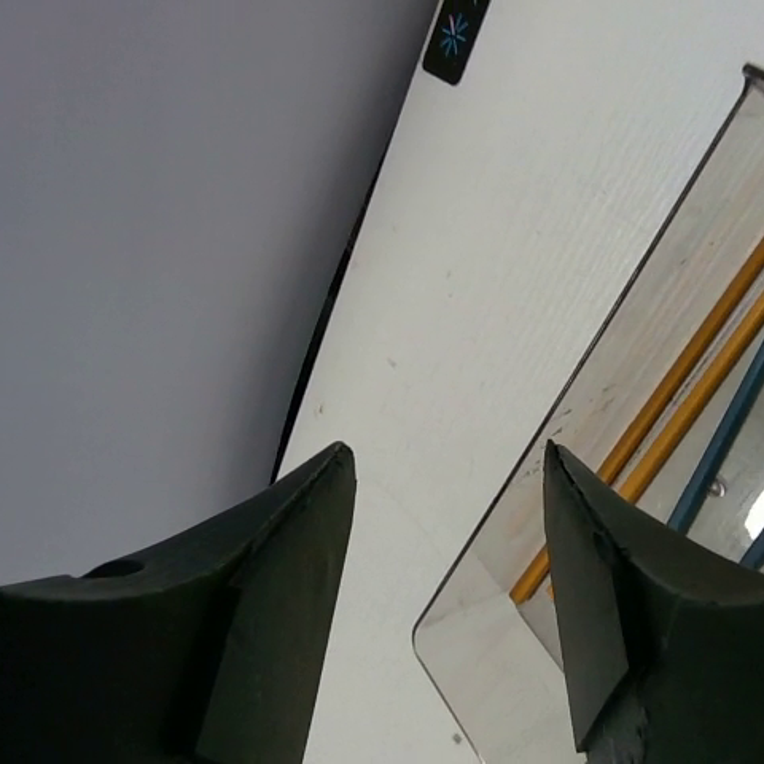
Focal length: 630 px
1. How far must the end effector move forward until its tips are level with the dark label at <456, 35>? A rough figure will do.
24 cm.
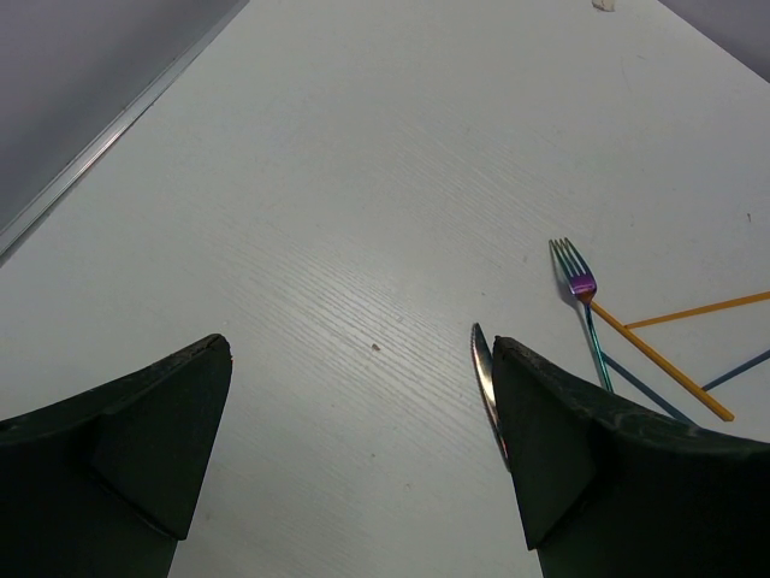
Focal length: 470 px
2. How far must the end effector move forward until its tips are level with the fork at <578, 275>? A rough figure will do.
19 cm.
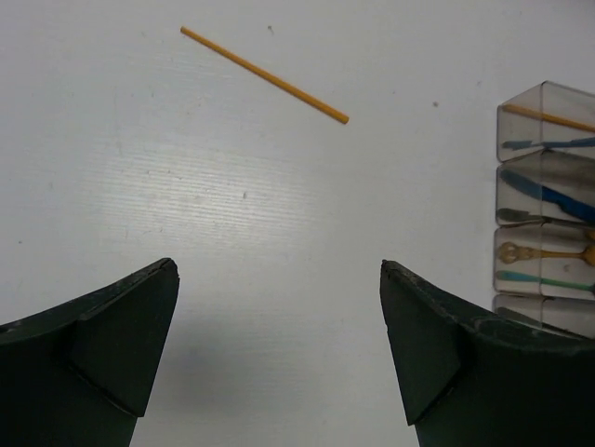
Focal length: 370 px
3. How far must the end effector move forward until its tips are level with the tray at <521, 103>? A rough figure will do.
30 cm.
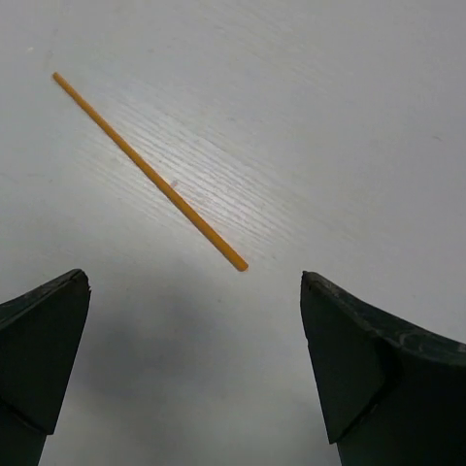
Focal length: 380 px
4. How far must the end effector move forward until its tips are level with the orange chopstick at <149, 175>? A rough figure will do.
12 cm.
